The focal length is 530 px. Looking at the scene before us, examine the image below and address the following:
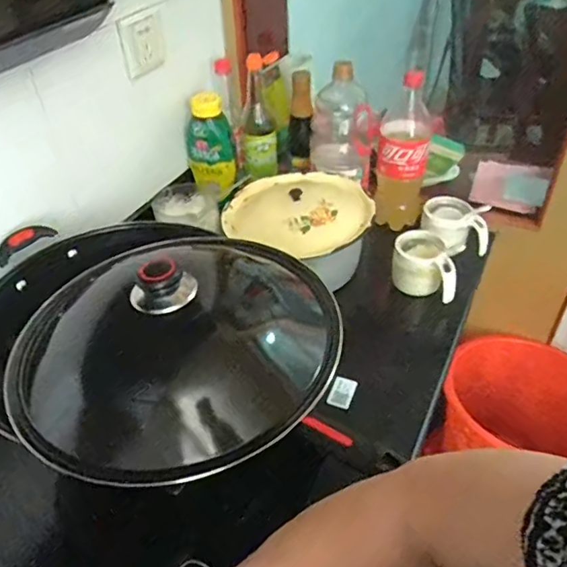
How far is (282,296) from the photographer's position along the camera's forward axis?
0.64 meters

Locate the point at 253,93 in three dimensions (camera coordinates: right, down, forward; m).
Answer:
(-0.056, -0.352, 0.991)

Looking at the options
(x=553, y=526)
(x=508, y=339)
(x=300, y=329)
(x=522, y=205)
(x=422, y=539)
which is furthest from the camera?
(x=508, y=339)

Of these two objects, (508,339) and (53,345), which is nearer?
(53,345)

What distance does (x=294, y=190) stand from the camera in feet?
2.80

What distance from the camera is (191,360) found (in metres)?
0.60

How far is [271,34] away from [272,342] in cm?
68.3

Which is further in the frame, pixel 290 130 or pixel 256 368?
pixel 290 130

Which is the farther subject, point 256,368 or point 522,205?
point 522,205

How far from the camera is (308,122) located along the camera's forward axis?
999 millimetres

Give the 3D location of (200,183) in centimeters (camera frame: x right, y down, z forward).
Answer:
(-16.0, -19.3, 103.5)

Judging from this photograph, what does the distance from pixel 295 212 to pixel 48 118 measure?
37.5 centimetres

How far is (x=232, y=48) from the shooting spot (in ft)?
3.25

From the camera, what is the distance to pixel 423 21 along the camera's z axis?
6.866 feet

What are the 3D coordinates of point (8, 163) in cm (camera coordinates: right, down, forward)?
(-36.7, -16.1, 71.0)

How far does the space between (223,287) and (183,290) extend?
102mm

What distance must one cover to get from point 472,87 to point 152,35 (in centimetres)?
163.4

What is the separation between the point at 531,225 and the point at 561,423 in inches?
17.30

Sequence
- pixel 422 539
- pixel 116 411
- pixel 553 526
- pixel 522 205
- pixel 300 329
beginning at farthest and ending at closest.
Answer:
pixel 522 205, pixel 300 329, pixel 116 411, pixel 422 539, pixel 553 526

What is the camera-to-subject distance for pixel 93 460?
54.5cm

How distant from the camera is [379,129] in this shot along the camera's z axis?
932mm

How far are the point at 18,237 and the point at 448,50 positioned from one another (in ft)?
5.83

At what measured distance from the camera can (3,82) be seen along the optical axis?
2.187 feet
